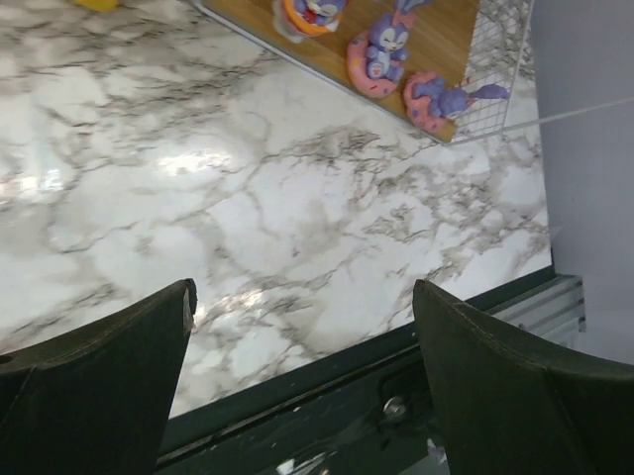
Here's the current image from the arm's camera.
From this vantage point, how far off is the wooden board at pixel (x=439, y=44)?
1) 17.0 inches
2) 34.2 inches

1) 17.0 inches

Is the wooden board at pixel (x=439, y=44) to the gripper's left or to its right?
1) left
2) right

2) right

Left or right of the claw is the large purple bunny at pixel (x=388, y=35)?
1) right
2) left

1) right

